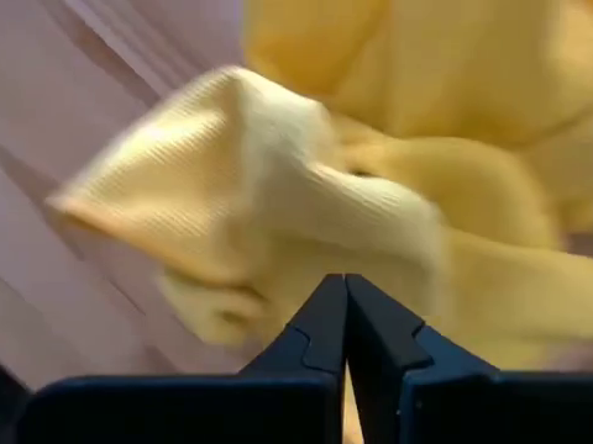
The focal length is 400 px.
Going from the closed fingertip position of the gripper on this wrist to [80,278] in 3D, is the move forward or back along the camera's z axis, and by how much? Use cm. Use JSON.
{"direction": "forward", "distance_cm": 18.2}

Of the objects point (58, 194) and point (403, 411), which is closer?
point (403, 411)

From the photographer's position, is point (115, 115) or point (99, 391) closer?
point (99, 391)

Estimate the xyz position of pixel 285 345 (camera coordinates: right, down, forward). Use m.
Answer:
(-0.002, 0.021, 0.066)

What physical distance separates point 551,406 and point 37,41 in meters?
0.337

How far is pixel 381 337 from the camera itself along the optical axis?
7.0 cm

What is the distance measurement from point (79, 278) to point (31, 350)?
2.79 inches

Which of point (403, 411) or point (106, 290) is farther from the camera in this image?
point (106, 290)

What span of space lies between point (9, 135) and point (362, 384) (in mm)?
305

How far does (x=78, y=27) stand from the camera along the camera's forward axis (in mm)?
268

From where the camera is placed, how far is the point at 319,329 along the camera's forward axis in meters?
0.072

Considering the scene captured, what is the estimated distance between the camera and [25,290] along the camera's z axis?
0.971 feet

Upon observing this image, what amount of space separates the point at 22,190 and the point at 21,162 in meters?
0.020

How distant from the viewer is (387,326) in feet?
0.242

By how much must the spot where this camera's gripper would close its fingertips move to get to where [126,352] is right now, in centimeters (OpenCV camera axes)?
(-13.8, 7.7, 18.7)

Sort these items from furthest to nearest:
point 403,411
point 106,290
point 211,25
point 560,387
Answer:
point 106,290
point 211,25
point 403,411
point 560,387

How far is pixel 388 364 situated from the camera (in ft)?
0.215

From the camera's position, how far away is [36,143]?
0.920 feet

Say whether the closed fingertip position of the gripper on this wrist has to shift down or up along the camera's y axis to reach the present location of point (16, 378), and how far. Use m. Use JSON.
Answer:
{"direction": "down", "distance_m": 0.099}

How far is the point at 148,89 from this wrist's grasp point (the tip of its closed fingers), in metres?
0.223

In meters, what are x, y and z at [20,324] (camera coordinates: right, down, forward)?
(-0.204, 0.076, 0.300)

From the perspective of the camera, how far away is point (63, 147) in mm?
279

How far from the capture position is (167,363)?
295mm

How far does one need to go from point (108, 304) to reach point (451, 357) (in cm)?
28.3

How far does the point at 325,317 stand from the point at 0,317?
0.321m

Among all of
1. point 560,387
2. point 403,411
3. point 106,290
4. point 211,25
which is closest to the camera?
point 560,387

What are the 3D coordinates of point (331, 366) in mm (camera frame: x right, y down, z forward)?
(5, 22, 60)
